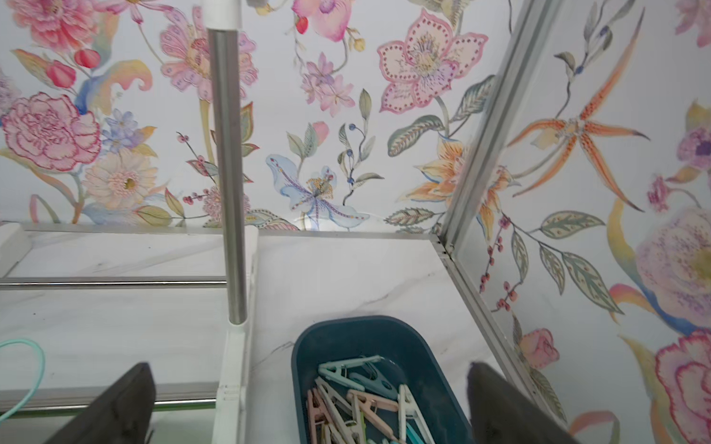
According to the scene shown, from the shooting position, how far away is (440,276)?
60.3 cm

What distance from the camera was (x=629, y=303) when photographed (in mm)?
406

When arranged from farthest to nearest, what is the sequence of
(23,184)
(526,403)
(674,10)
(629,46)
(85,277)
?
(23,184)
(85,277)
(629,46)
(674,10)
(526,403)

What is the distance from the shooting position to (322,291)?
518 millimetres

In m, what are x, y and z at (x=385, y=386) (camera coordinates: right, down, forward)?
(0.032, 0.187, 0.410)

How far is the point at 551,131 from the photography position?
502 mm

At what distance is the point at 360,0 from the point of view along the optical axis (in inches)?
18.04

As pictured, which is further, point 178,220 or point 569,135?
point 178,220

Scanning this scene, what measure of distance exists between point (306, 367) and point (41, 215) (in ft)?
1.893

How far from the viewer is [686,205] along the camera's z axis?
1.170 ft

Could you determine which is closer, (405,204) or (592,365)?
(592,365)

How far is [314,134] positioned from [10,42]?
47.3 centimetres

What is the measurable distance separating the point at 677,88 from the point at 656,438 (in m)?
0.329

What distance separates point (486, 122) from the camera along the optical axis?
1.937 ft

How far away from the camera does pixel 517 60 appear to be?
523 mm

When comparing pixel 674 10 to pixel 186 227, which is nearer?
pixel 674 10

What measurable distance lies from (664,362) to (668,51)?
292 mm

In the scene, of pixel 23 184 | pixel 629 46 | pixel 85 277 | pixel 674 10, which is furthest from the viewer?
pixel 23 184

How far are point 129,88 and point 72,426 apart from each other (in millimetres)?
545

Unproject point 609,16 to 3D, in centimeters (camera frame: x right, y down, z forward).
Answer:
(30.2, -23.2, 42.0)

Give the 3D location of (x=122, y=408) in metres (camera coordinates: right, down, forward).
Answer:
(-0.059, 0.044, 0.075)

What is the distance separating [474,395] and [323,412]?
0.308 metres

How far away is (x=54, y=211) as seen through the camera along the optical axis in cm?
52.5
